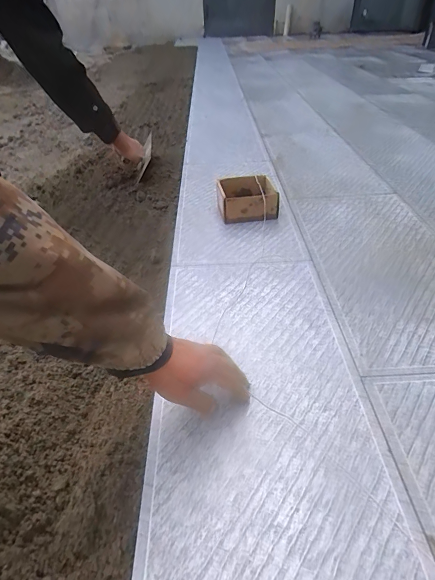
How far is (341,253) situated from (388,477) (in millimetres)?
475

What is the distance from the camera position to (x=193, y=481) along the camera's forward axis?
1.425 ft

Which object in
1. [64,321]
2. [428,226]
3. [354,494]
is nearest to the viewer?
[64,321]

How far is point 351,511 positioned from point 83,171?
1.24 metres

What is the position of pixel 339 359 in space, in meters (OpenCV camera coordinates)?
(0.188, 0.107, 0.568)

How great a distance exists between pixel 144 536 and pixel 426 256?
28.05 inches

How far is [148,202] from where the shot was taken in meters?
1.05

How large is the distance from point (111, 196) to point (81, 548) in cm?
89.2

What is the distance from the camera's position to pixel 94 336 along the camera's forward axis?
0.34 meters

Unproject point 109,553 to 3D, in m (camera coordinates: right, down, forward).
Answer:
(-0.115, 0.279, 0.397)

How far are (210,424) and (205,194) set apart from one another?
28.26 inches

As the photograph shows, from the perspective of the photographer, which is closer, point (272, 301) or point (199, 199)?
point (272, 301)

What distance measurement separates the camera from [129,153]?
110.1cm

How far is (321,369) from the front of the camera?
0.55 meters

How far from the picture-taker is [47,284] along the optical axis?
290 mm

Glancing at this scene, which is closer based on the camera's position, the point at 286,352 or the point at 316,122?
the point at 286,352

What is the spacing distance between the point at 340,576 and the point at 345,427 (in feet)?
0.54

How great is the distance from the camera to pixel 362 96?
1885 millimetres

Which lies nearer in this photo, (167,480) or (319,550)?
(319,550)

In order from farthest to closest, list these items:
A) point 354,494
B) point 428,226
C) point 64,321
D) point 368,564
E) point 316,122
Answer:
point 316,122
point 428,226
point 354,494
point 368,564
point 64,321

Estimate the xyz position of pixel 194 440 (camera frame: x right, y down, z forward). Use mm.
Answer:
(-30, 191, 473)

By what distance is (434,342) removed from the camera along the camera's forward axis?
585mm

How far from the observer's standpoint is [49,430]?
1.680 ft
